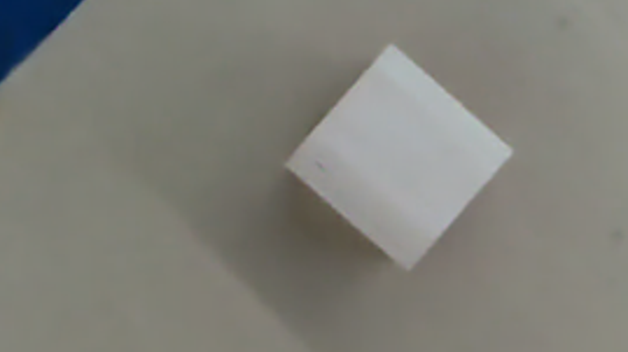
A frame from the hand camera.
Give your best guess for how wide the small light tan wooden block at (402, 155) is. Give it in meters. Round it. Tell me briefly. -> The small light tan wooden block at (402, 155) measures 0.06 m across.
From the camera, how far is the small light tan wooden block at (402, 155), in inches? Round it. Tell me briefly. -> The small light tan wooden block at (402, 155) appears at a camera distance of 15 in.
